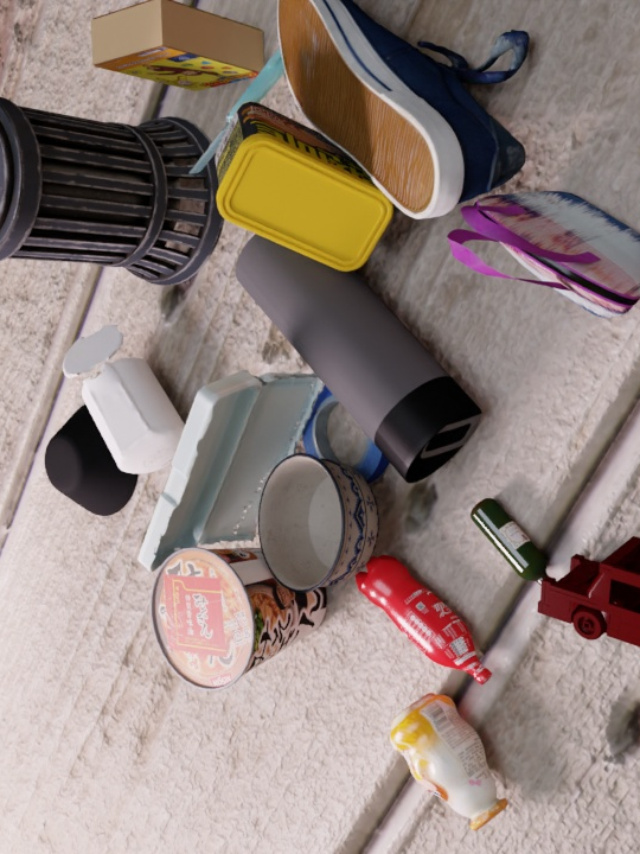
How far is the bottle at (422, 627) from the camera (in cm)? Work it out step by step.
Edges: (367, 563), (488, 680)
True size across the view ≈ 14.0 cm
Apparent size = √((488 − 367)² + (680 − 563)²) = 168 px
Focal length ≈ 1090 px
Distance = focal length × true size / apparent size = 1090 × 14.0 / 168 = 90.8 cm
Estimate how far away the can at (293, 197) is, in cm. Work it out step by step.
Edges: (219, 148), (384, 233)
True size across the view ≈ 14.9 cm
Apparent size = √((384 − 219)² + (233 − 148)²) = 186 px
Distance = focal length × true size / apparent size = 1090 × 14.9 / 186 = 87.3 cm
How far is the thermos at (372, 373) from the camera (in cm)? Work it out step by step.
Edges: (254, 235), (452, 457)
True size across the view ≈ 24.7 cm
Apparent size = √((452 − 254)² + (457 − 235)²) = 297 px
Distance = focal length × true size / apparent size = 1090 × 24.7 / 297 = 90.6 cm
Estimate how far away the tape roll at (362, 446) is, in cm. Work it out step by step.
Edges: (313, 401), (379, 479)
True size across the view ≈ 9.0 cm
Apparent size = √((379 − 313)² + (479 − 401)²) = 102 px
Distance = focal length × true size / apparent size = 1090 × 9.0 / 102 = 96.2 cm
